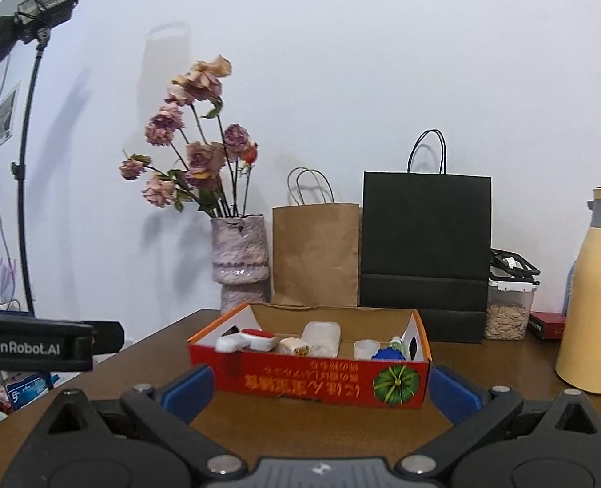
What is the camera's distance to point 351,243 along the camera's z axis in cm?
69.9

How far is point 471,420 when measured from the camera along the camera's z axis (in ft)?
0.21

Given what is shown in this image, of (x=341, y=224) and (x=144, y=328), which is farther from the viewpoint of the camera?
(x=144, y=328)

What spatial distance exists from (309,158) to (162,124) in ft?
1.16

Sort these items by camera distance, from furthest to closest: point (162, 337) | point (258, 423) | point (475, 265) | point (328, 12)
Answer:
point (328, 12) > point (162, 337) > point (475, 265) > point (258, 423)

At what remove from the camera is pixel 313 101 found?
76.4 centimetres

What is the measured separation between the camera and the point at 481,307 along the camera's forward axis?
569mm

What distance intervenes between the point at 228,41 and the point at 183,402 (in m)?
0.99

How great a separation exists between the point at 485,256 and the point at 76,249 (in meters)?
1.34

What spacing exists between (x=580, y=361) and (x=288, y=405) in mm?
453

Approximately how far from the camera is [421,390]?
1.200 feet

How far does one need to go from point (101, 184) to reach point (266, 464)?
1213 millimetres

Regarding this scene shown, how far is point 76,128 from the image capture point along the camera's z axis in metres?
1.04

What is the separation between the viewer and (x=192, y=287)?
917 mm

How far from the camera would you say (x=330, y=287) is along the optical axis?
0.70m

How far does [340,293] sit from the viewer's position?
2.276 feet

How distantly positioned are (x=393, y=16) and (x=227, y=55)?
0.46 metres

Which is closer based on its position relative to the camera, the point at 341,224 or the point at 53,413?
the point at 53,413

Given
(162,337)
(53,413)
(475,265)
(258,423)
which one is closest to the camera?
(53,413)

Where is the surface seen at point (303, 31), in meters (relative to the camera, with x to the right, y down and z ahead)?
(-0.003, -0.574, 0.752)

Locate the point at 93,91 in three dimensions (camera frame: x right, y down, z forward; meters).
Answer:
(-0.805, -0.623, 1.000)

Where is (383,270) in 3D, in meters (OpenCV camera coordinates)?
(0.162, 0.050, 0.634)

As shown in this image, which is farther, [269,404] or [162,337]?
[162,337]
